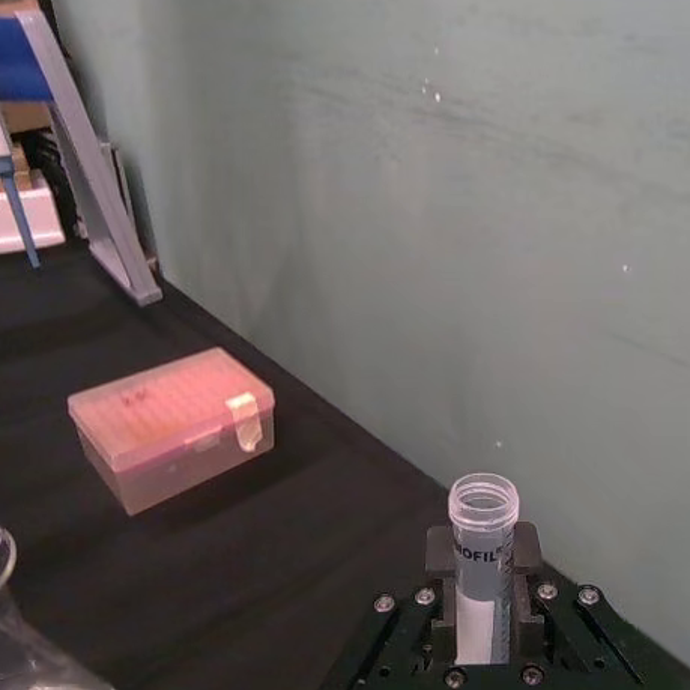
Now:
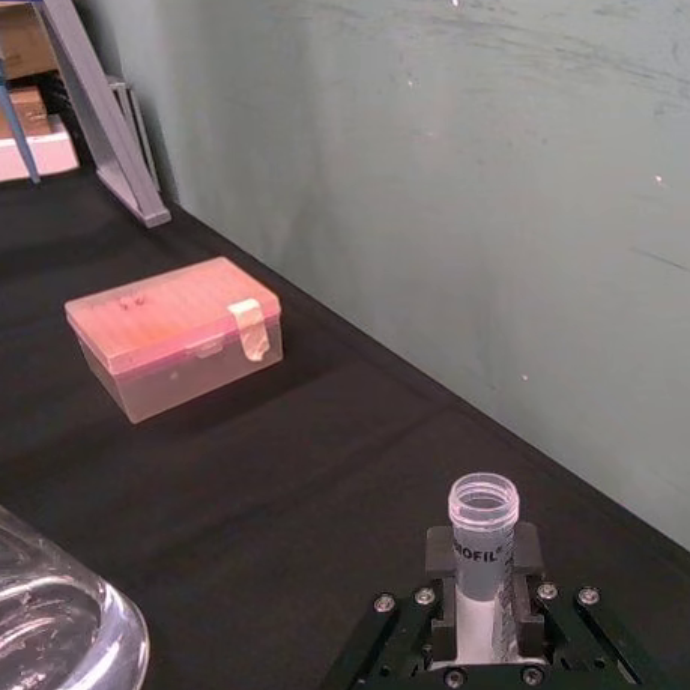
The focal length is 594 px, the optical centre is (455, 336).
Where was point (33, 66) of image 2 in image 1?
[19, 124]
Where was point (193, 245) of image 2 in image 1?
[183, 325]
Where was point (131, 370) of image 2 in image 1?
[133, 466]
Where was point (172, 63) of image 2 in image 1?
[159, 129]
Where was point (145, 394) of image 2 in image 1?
[143, 487]
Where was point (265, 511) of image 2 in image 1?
[260, 607]
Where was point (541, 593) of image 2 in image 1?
on the gripper
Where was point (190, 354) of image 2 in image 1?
[188, 448]
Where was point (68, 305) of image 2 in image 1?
[71, 399]
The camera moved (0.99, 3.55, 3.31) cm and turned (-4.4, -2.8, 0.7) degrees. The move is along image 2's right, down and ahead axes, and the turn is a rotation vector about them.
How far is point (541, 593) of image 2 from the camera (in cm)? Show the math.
Match in image 1: it moves with the camera, so can't triangulate
Estimated depth ~ 13.7 cm
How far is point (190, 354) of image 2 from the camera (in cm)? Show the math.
Match in image 1: (188, 448)
Lens distortion: small
With the camera's turn undone = (188, 448) rotated by (4.4, 2.8, -0.7) degrees = (226, 403)
Parallax in y = 403 - 354 = 49 px
Pixels from centre = 403 - 336 = 67 px
Depth = (focal length * move down - pixels from centre * move ahead) / parallax = (594 * 3.55 - 67 * 3.31) / 49 = (2108.7 - 221.77) / 49 = 1886.93 / 49 = 38.5 cm
